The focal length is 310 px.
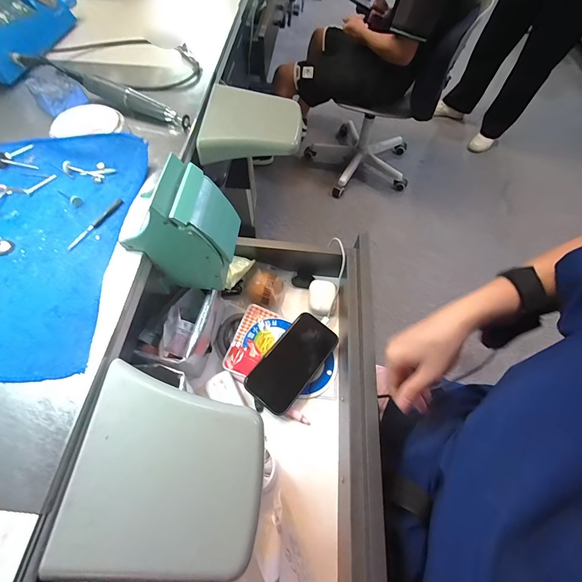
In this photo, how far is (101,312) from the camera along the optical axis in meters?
0.307

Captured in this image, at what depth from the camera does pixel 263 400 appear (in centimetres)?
42.7

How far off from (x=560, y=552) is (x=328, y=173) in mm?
1752

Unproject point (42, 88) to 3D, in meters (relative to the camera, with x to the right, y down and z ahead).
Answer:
(-0.364, -0.297, 0.456)

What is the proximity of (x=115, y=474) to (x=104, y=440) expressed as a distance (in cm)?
2.8

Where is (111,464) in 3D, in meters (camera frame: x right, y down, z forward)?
(-0.144, 0.140, 0.249)

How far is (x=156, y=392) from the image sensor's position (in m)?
0.284

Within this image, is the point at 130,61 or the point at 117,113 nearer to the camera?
the point at 117,113

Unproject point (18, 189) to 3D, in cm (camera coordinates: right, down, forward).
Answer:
(-33.2, -12.3, 37.9)

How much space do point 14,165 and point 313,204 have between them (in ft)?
4.367

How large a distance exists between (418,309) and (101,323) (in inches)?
46.99

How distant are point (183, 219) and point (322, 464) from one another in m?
0.350

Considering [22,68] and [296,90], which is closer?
[22,68]

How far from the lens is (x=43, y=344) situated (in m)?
0.288

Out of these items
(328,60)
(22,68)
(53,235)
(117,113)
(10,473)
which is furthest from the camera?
(328,60)

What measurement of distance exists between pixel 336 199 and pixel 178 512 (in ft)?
5.123

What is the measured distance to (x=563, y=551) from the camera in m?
0.166

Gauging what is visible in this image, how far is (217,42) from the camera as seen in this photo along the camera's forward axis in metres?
0.856

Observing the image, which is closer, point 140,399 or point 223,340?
point 140,399

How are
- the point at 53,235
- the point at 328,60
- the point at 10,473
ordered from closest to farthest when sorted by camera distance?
1. the point at 10,473
2. the point at 53,235
3. the point at 328,60

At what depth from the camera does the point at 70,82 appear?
1.527 ft

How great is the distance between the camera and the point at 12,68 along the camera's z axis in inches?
19.35

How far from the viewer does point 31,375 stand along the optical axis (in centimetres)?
27.3
